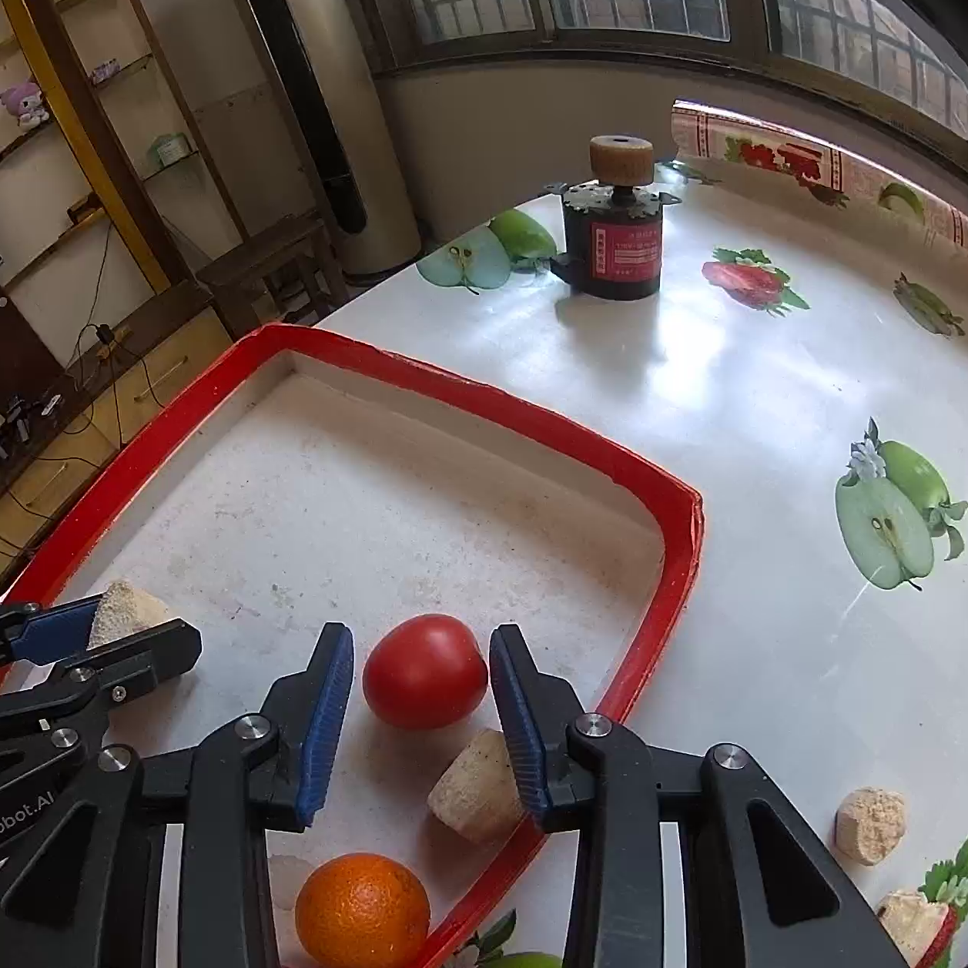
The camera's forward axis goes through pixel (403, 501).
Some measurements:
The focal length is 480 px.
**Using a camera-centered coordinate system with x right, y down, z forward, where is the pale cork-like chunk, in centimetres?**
1.4, 6.7, 10.3

